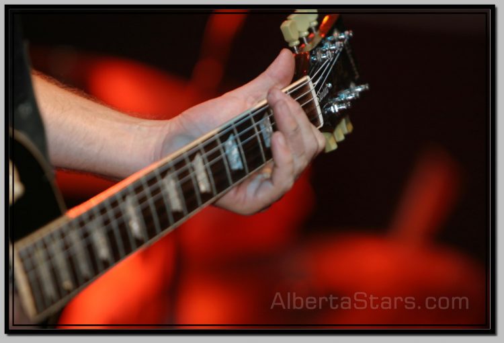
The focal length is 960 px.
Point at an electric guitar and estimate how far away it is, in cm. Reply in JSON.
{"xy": [168, 179], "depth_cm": 117.6}
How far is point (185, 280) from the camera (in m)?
1.803
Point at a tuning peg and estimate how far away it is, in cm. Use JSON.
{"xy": [290, 33], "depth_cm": 128.0}
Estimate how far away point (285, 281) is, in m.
1.710
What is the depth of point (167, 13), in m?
1.532
